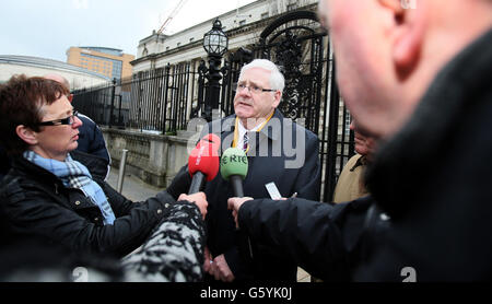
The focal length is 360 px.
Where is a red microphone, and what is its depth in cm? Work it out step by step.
Location: (203, 162)
Endpoints: (191, 194), (212, 135)
Size in the image = sqrt((212 - 191)^2 + (194 - 135)^2) = 63 px
Physical size ≈ 19.2 cm
Depth = focal length * physical size / size in the image = 360 * 19.2 / 63 = 109.7 cm
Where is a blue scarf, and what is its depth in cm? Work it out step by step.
Location: (75, 180)
Endpoints: (28, 150), (115, 218)
Size in the image = sqrt((115 - 28)^2 + (218 - 150)^2) = 110 px
Physical size ≈ 37.0 cm
Depth = focal length * physical size / size in the image = 360 * 37.0 / 110 = 121.1 cm
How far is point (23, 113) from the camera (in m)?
1.154
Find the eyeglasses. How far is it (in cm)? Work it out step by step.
Location: (61, 120)
Endpoints: (38, 125), (78, 114)
Size in the image = sqrt((78 - 38)^2 + (125 - 114)^2) = 41 px
Physical size ≈ 14.6 cm
Depth = focal length * physical size / size in the image = 360 * 14.6 / 41 = 128.2 cm
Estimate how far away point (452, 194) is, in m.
0.428
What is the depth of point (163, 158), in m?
4.792
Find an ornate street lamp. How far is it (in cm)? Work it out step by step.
Location: (214, 66)
Endpoints: (210, 120), (218, 19)
Size in the image = sqrt((218 - 210)^2 + (120 - 19)^2) = 101 px
Physical size ≈ 114.8 cm
Depth = focal length * physical size / size in the image = 360 * 114.8 / 101 = 409.2 cm
